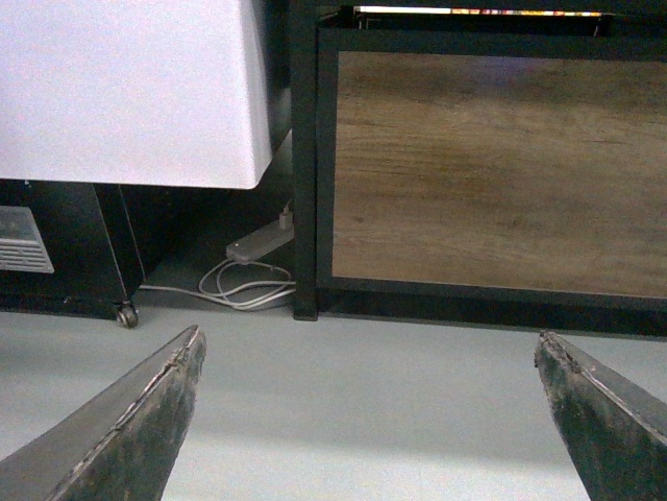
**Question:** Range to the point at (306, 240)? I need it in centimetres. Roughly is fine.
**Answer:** 78 cm

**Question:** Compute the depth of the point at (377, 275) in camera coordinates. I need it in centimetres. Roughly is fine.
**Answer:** 80 cm

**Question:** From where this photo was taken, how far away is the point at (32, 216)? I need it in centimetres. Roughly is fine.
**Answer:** 77 cm

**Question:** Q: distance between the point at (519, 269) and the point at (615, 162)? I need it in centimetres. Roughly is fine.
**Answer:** 23 cm

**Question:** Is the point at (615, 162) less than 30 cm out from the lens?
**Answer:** no

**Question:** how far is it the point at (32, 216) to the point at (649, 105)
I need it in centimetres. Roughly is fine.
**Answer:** 105 cm

